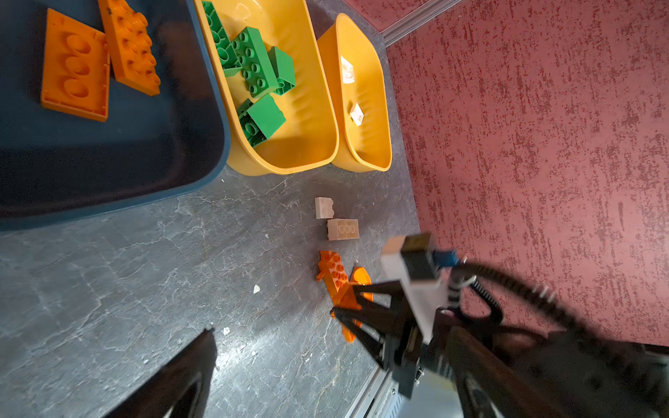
Query: Is it the case that point column 333, row 232 is closer to the camera than point column 120, row 309? Reply YES or NO.
Result: NO.
Query: Is it the case that point column 263, row 230 is closer to the camera than point column 495, row 362? Reply YES or NO.
Result: NO.
Query: Is it the case that point column 284, row 319 is closer to the camera than point column 138, row 327? Reply YES or NO.
Result: NO.
Query: how far is point column 333, row 232 from point column 263, row 230 in real life
Result: 4.8 in.
